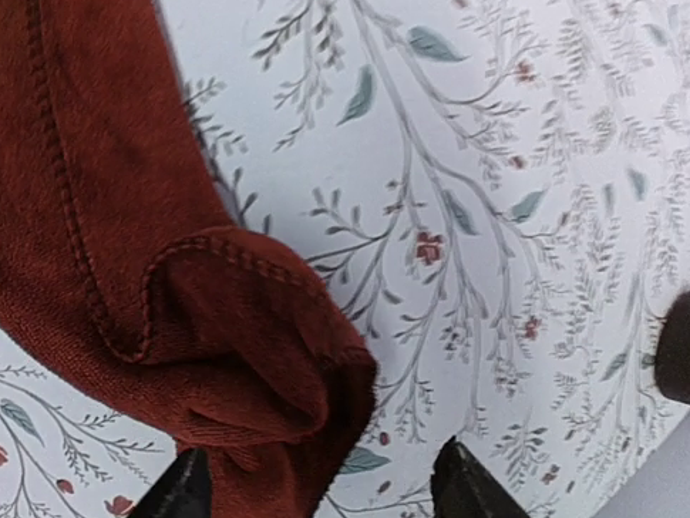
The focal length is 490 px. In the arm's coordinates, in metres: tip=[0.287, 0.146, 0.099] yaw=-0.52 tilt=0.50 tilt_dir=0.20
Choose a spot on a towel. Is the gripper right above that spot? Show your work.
Towel: pixel (24, 127)
Going straight down, the gripper lands at: (246, 361)
Gap right in the image ≈ -0.068 m
Gap up in the image ≈ 0.080 m
Image right, in the arm's axes = (cos(yaw), sin(yaw)) = (cos(-0.52), sin(-0.52)) = (0.868, -0.497)
Image up, in the arm's axes = (-sin(yaw), cos(yaw)) = (0.497, 0.868)
Move = gap right * image right + gap up * image up = -0.068 * (0.868, -0.497) + 0.080 * (0.497, 0.868) = (-0.019, 0.103) m
New position = tip + move = (0.287, 0.146) + (-0.019, 0.103) = (0.268, 0.249) m
Distance to move = sqrt((-0.019)^2 + 0.103^2) = 0.105 m
Lined up (within 0.02 m)? 0.105 >= 0.02, so no
